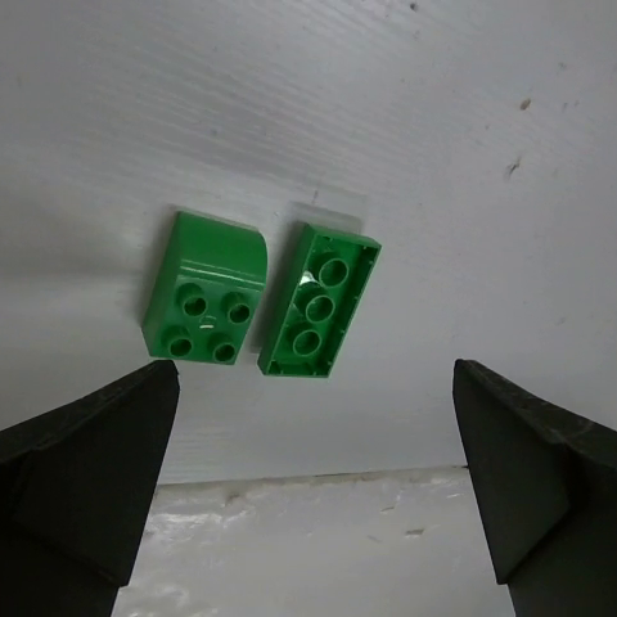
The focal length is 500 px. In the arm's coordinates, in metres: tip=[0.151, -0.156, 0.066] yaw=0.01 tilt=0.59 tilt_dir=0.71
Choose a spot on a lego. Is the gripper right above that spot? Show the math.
Lego: pixel (208, 288)
Where the gripper would land: (264, 311)
Offset right in the picture ≈ -0.019 m
Offset up in the picture ≈ 0.014 m
Picture right, in the arm's axes = (cos(yaw), sin(yaw)) = (cos(0.01), sin(0.01)) = (1.000, 0.010)
Picture up, in the arm's axes = (-sin(yaw), cos(yaw)) = (-0.010, 1.000)
Move = offset right × picture right + offset up × picture up = -0.019 × (1.000, 0.010) + 0.014 × (-0.010, 1.000) = (-0.019, 0.014) m
New position = tip + move = (0.151, -0.156) + (-0.019, 0.014) = (0.132, -0.142) m
Distance to move = √((-0.019)² + 0.014²) = 0.024 m
Lined up (within 0.02 m)? 0.024 ≥ 0.02, so no
